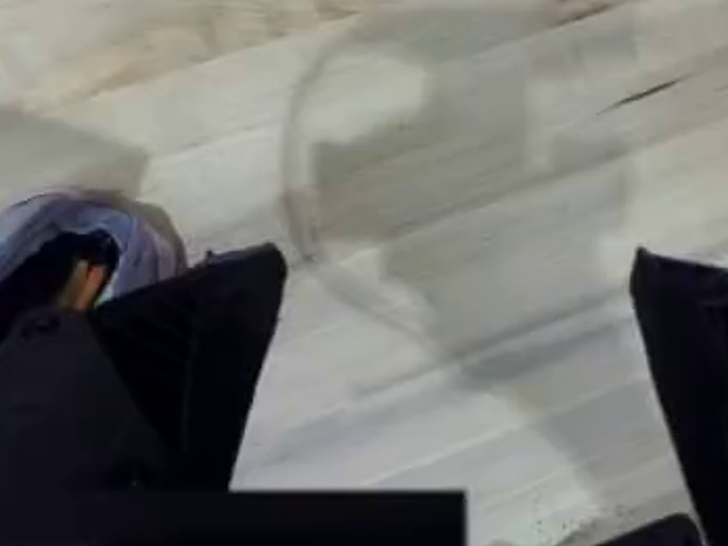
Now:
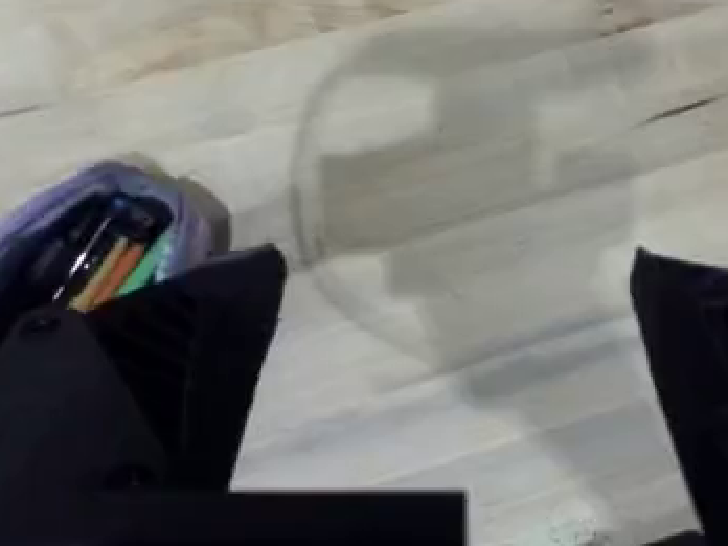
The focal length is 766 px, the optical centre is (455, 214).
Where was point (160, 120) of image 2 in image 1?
[116, 137]
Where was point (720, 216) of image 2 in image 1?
[690, 198]
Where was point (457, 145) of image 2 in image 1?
[420, 143]
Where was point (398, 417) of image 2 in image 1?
[378, 419]
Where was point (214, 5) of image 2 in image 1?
[164, 17]
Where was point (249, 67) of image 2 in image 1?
[204, 78]
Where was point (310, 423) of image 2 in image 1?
[290, 431]
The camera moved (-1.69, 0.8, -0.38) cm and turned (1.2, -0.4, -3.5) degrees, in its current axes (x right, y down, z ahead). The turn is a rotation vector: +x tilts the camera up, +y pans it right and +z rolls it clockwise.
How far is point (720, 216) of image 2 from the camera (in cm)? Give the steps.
Same point in image 1: (690, 198)
Lens distortion: small
Without the rotation = (690, 198) rotated by (-1.2, 0.4, 3.5) degrees = (696, 229)
Disparity in x = 696 - 720 = -24 px
Pixels from centre = 696 - 455 = 241 px
Depth = (focal length * move right - pixels from centre * move ahead) / disparity = (766 * (-1.69) - 241 * (-0.38)) / (-24) = (-1294.54 - (-91.58)) / (-24) = -1202.96 / (-24) = 50.1 cm
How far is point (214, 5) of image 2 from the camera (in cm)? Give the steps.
Same point in image 1: (164, 17)
Lens distortion: small
Without the rotation = (164, 17) rotated by (-1.2, 0.4, 3.5) degrees = (184, 17)
Disparity in x = 184 - 214 = -30 px
Pixels from centre = 184 - 455 = -271 px
Depth = (focal length * move right - pixels from centre * move ahead) / disparity = (766 * (-1.69) - (-271) * (-0.38)) / (-30) = (-1294.54 - 102.98) / (-30) = -1397.52 / (-30) = 46.6 cm
